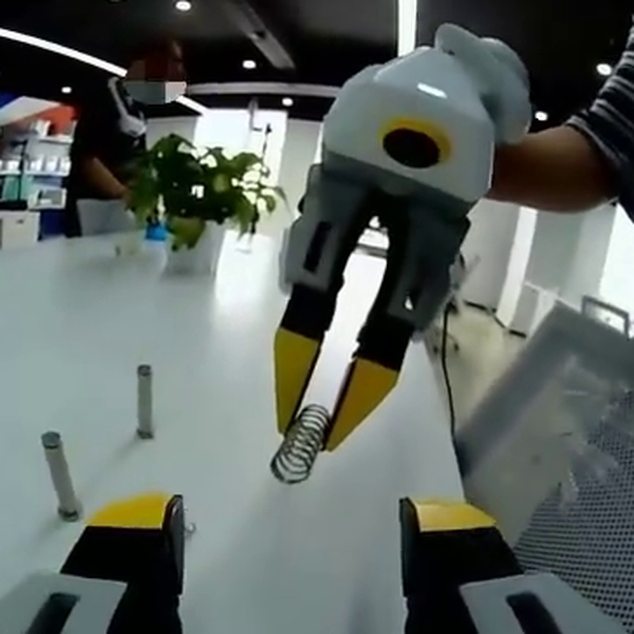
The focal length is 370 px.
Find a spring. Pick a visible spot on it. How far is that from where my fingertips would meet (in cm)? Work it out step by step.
Where the fingertips would meet: at (287, 512), depth ~ 11.6 cm
Spring: at (293, 462), depth ~ 15.2 cm
Ahead = object depth - fingertip depth = 15.2 - 11.6 = 3.6 cm
Right of the fingertips ~ 0.4 cm
Down from the fingertips ~ -0.6 cm
Distance = sqrt(ahead**2 + right**2 + down**2) = sqrt(3.6**2 + 0.4**2 + (-0.6)**2) = 3.7 cm
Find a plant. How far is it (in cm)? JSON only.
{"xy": [197, 187], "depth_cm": 74.1}
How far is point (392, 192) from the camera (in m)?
0.156
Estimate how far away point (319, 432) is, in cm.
15.6
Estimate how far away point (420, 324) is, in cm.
15.6
